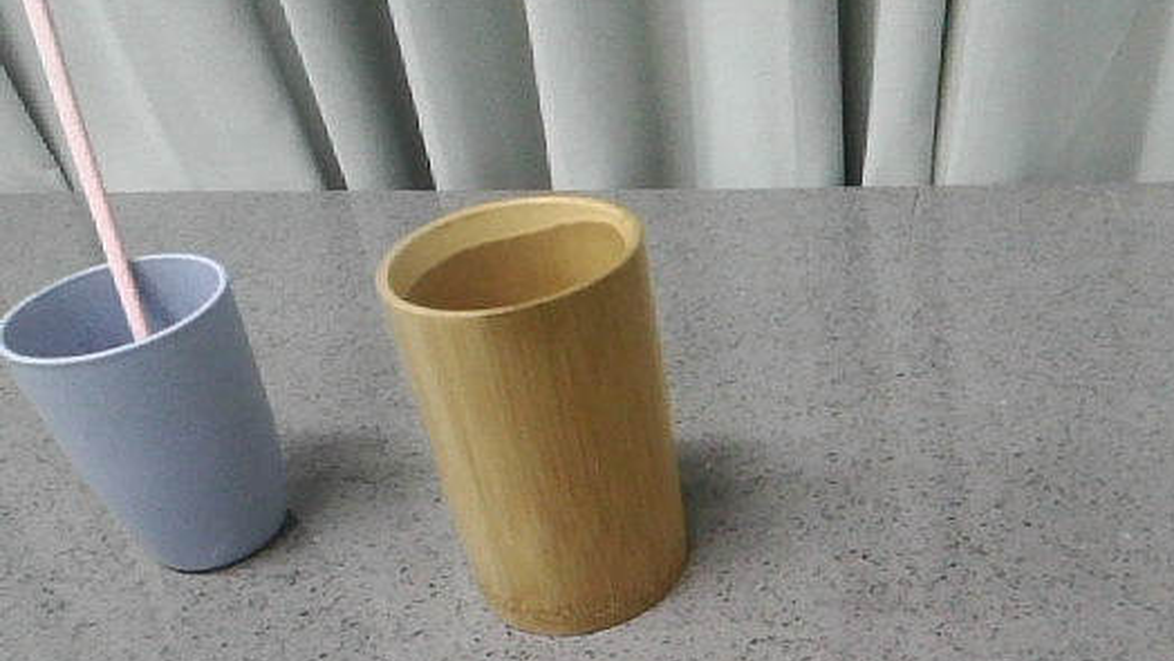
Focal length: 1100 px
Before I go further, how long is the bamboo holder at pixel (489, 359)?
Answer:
It's 5.8 inches long.
